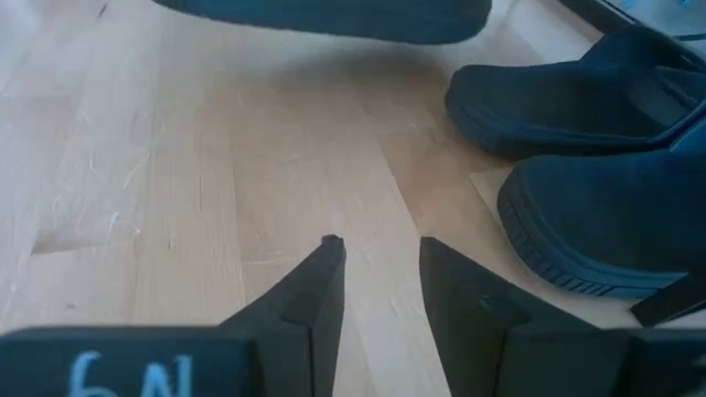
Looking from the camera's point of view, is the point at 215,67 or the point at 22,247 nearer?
the point at 22,247

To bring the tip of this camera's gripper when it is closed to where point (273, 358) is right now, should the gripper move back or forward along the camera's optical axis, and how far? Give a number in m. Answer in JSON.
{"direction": "back", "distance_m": 0.069}

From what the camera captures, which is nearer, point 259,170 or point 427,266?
point 427,266

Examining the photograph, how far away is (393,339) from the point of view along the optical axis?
6.51 inches

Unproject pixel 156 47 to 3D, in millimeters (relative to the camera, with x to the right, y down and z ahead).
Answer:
(-161, -123, 290)

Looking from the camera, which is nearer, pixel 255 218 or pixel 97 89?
pixel 255 218

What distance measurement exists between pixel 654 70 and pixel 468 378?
0.32m

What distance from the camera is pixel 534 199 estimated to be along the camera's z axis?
177mm

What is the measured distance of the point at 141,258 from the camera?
177mm

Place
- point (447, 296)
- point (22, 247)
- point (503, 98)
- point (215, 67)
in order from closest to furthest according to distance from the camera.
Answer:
1. point (447, 296)
2. point (22, 247)
3. point (503, 98)
4. point (215, 67)

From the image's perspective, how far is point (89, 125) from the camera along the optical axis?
0.23m

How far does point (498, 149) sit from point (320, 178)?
11.3cm

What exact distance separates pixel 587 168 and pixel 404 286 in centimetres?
12.1

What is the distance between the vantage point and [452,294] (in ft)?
0.26

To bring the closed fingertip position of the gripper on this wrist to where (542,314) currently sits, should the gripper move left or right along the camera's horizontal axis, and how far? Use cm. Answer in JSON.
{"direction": "right", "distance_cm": 2.1}

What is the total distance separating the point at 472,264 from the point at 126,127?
0.24m

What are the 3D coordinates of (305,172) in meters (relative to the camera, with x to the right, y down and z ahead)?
(-0.030, -0.016, 0.223)

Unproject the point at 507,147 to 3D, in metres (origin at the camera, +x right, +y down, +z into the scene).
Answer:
(0.096, -0.032, 0.222)

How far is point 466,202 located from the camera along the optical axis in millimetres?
221

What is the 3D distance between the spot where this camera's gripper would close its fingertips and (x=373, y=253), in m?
0.09

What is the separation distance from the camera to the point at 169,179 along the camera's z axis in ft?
0.68

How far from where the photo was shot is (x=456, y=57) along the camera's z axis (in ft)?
1.08

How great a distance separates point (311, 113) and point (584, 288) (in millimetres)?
197

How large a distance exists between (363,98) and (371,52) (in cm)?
7.0

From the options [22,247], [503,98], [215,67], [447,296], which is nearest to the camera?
[447,296]

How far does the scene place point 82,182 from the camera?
0.659 feet

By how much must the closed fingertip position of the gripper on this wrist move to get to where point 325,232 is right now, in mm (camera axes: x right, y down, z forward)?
(-26, 0, 88)
